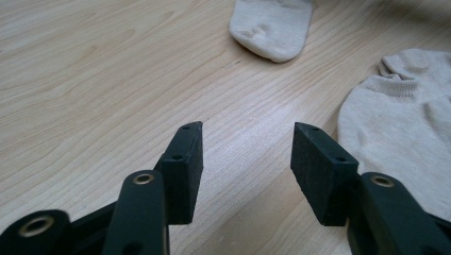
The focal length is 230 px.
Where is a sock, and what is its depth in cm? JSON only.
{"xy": [269, 22], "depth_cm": 24.1}
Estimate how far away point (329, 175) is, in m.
0.07
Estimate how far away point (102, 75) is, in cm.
20.6
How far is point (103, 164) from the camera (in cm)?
15.7
